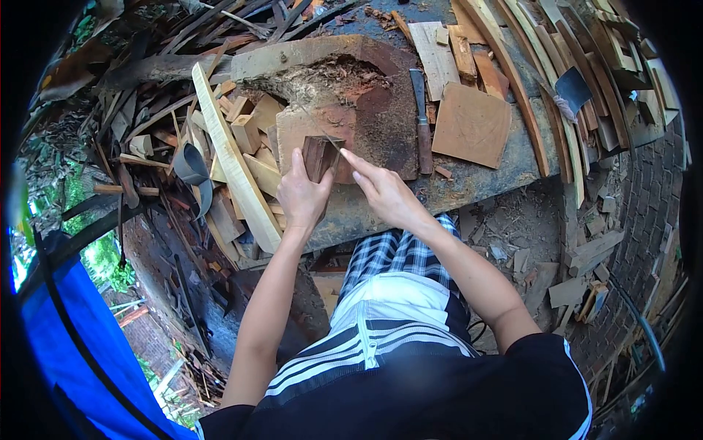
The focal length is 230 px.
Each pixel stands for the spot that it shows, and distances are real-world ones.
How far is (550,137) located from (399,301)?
61.1cm

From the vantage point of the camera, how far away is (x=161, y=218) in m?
1.998

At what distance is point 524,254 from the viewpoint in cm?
113.6

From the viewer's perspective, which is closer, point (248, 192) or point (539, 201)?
point (248, 192)

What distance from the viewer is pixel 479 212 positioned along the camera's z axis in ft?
3.681

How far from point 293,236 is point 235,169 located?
1.263ft

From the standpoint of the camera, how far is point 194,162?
593mm

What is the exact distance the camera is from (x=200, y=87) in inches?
17.83

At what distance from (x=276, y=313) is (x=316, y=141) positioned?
0.888 ft

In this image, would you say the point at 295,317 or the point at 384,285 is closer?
the point at 384,285

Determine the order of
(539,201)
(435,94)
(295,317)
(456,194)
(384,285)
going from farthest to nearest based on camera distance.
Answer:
(295,317) > (539,201) > (456,194) > (435,94) > (384,285)

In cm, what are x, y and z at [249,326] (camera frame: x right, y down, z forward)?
(-15.1, 15.3, 27.6)

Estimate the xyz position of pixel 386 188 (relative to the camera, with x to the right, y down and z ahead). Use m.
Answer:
(0.043, -0.043, 0.297)

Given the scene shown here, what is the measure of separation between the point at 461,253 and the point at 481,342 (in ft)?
1.026

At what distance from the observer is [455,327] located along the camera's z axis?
29.7cm

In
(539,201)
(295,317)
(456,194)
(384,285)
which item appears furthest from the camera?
(295,317)

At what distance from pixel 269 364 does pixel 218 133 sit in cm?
58.5

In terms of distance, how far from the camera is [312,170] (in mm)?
353

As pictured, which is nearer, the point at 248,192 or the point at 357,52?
the point at 357,52

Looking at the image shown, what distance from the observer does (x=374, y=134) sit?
443 mm

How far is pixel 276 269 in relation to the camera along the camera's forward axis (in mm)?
317

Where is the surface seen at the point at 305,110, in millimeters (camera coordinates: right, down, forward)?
(-99, -226, 416)

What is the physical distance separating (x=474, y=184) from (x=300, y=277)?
54.93 inches
